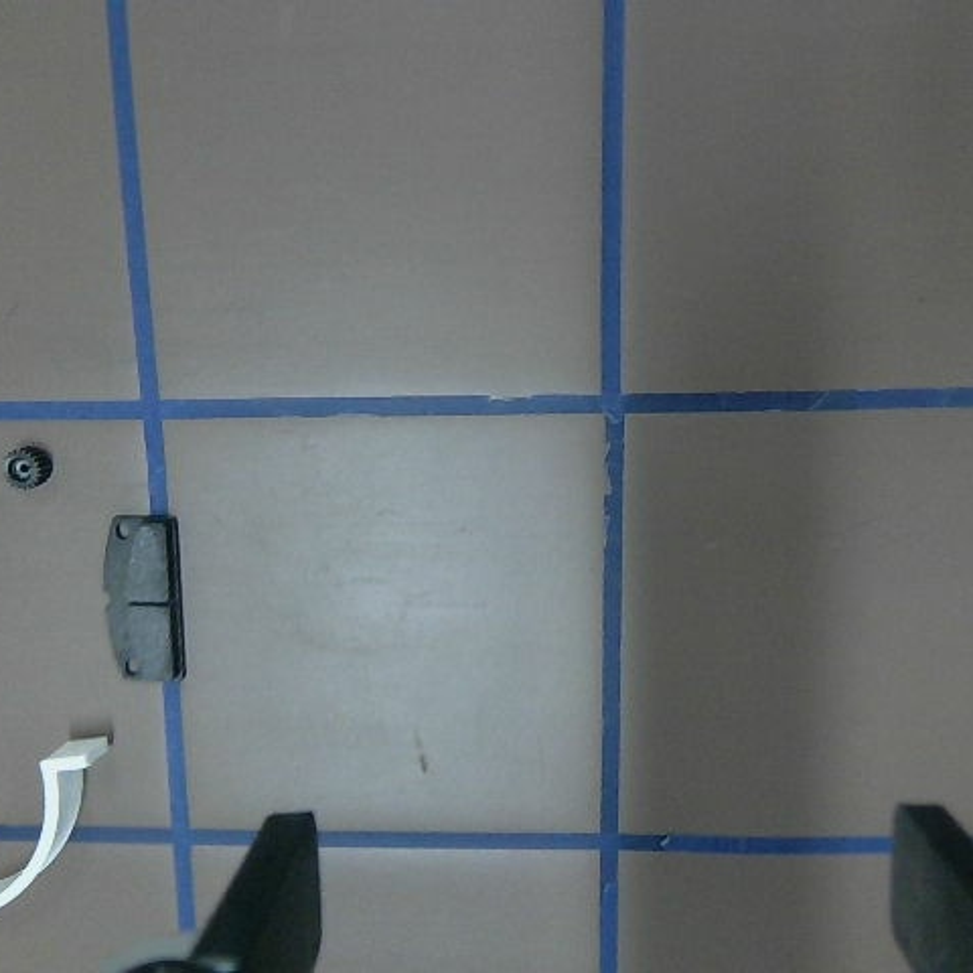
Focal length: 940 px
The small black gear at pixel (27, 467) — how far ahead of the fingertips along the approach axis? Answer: The small black gear at pixel (27, 467) is 32.6 cm ahead.
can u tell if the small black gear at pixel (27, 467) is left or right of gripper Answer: Should be left.
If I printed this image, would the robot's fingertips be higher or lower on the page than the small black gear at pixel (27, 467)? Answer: The robot's fingertips are lower in the image.
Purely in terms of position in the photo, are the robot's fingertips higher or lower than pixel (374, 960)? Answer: In the photo, the robot's fingertips appear higher than pixel (374, 960).
